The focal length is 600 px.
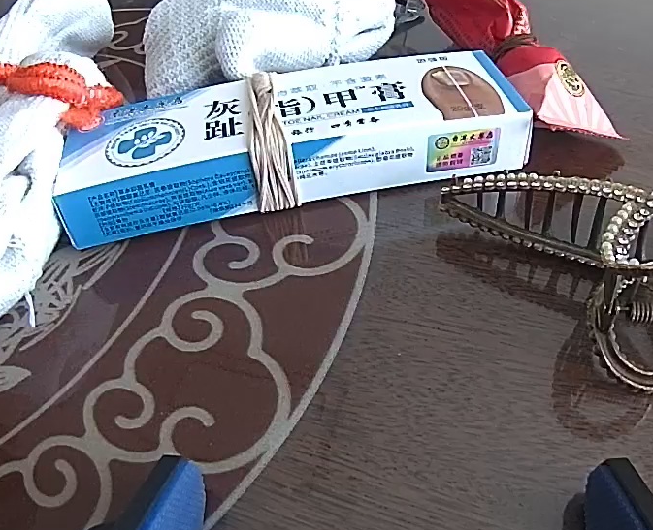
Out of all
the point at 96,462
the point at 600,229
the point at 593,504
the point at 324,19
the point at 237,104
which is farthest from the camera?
the point at 324,19

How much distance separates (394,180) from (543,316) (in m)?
0.06

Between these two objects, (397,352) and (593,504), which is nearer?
(593,504)

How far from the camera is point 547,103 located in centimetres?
18.6

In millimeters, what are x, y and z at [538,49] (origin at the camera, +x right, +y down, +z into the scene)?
(73, -76, 194)

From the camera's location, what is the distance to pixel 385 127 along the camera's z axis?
0.573ft

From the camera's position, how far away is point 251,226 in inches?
7.25

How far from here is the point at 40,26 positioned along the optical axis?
0.745 feet

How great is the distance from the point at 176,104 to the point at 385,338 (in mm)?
104

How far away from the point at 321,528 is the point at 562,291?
0.297ft

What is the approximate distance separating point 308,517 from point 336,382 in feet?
0.12

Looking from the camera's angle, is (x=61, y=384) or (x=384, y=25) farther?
(x=384, y=25)

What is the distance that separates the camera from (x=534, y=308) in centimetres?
15.5

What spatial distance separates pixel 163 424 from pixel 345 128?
0.10 metres

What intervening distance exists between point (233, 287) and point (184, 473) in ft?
0.23

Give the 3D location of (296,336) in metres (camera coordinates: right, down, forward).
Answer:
(-0.008, 0.018, 0.155)

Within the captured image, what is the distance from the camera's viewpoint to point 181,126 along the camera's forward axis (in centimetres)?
18.3

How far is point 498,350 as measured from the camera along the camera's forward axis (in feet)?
0.48

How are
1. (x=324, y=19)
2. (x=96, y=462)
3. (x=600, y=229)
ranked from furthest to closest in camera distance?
(x=324, y=19) → (x=600, y=229) → (x=96, y=462)

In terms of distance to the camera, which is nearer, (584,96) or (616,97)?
(584,96)

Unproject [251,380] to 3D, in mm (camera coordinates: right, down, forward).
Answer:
(-19, 28, 148)

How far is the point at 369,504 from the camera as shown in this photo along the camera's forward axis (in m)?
0.12

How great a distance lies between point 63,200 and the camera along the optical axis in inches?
6.68
